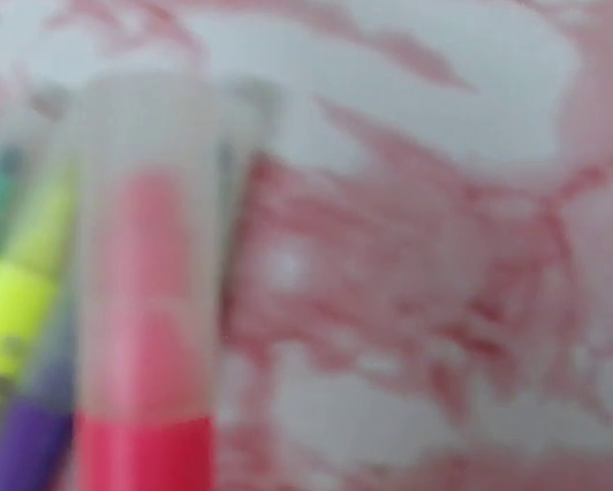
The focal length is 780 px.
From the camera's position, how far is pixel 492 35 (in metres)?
0.166

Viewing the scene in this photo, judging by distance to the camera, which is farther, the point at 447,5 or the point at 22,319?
the point at 447,5

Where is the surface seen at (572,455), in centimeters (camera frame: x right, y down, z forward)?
(5.6, 4.1, 14.7)

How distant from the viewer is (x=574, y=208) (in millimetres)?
158

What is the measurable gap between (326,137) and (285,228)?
0.85 inches

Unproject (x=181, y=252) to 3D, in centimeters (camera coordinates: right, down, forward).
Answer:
(-1.3, 0.1, 7.9)

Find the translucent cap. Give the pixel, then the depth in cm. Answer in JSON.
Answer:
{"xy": [151, 234], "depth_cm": 7.8}

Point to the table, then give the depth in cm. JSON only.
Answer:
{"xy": [500, 121], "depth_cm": 16.2}

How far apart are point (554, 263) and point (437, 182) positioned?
0.098 ft

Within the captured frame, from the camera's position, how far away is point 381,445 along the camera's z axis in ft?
0.490

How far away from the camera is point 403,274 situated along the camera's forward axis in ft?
0.512

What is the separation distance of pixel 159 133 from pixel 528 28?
116mm

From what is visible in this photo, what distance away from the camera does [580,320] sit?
15.3 cm

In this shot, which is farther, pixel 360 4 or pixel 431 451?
pixel 360 4

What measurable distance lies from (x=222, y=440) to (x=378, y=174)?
63 millimetres

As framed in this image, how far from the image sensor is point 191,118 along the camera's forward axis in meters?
0.081

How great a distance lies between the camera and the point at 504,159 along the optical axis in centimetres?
16.0

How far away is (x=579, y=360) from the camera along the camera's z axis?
0.496 feet
